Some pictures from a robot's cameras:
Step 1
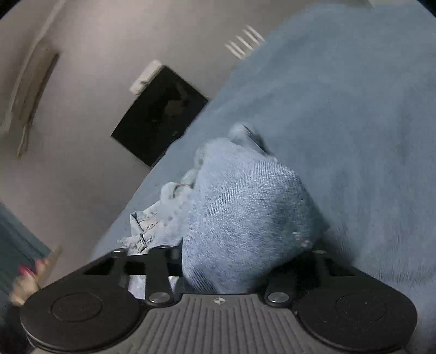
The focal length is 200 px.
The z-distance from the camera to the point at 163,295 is six centimetres.
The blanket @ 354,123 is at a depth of fourteen centimetres.
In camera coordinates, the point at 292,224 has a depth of eight centimetres.
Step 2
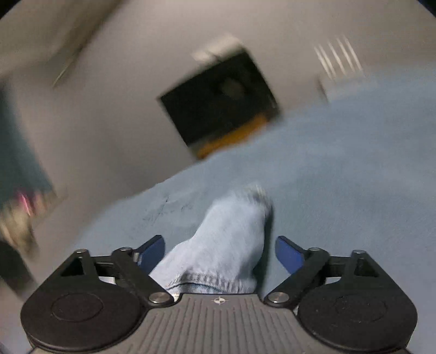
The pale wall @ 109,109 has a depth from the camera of one hundred fifty-one centimetres.
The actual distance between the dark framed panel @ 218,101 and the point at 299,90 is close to fifty-one centimetres.
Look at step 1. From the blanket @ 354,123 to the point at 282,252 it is fourteen centimetres.
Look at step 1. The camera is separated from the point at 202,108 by one hundred forty-seven centimetres.
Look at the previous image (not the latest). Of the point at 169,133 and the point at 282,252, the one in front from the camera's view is the point at 282,252.
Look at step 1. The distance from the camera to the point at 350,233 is ten centimetres.
